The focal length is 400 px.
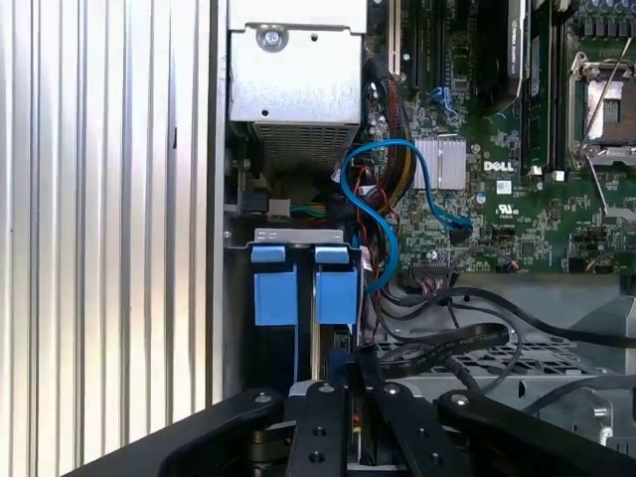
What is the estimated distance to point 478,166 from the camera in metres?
0.336

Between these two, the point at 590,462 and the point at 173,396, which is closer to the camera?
the point at 590,462

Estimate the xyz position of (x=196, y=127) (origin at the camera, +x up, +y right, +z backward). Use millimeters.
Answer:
(101, -105, -341)

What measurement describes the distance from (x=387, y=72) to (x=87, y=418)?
0.369 metres

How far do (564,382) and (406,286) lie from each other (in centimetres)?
13.1

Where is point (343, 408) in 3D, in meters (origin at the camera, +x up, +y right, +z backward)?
(-0.041, 0.007, -0.098)

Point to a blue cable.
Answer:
(392, 241)

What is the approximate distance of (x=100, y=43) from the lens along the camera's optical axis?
13.20 inches

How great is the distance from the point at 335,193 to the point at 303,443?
8.86 inches

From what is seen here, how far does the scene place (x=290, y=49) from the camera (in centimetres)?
18.5

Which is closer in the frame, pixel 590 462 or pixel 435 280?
pixel 590 462

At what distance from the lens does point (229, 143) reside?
0.625 ft

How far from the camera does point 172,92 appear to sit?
0.340 meters

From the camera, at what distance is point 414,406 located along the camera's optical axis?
0.099 m

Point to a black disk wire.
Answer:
(447, 343)

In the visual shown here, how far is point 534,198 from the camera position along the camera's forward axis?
1.115 ft

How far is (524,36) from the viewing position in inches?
10.50

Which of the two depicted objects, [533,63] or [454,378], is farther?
[533,63]

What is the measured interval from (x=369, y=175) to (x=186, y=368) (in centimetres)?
22.5
